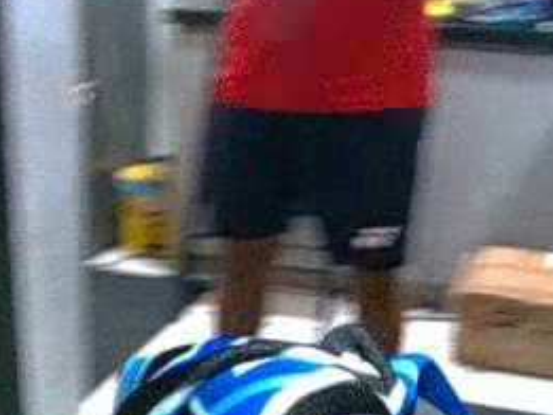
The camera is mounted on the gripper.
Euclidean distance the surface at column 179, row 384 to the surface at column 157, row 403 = 0.3 cm
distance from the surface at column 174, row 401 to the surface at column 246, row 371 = 0.8 cm
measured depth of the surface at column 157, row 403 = 8.8 cm
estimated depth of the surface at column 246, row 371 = 8.6 cm
